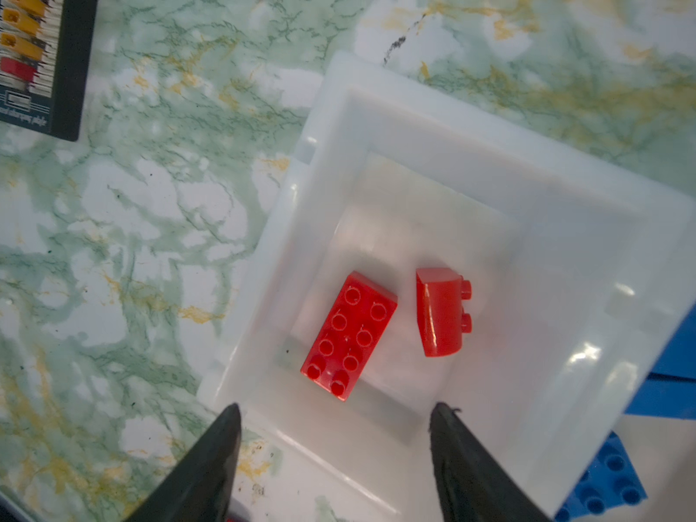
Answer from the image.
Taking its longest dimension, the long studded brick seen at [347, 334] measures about 66 mm.
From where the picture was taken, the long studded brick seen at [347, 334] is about 168 mm away.
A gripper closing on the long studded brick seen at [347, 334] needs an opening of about 31 mm.
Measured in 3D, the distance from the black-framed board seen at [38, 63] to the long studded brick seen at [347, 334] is 276 mm.
